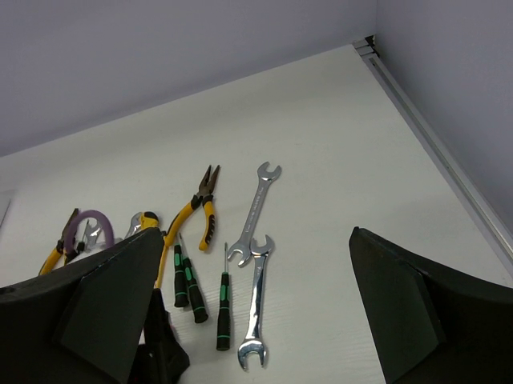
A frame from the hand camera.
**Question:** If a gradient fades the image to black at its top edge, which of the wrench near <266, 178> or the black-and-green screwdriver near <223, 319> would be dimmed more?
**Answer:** The wrench.

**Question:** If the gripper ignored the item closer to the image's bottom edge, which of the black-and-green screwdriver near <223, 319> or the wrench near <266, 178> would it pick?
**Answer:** The wrench.

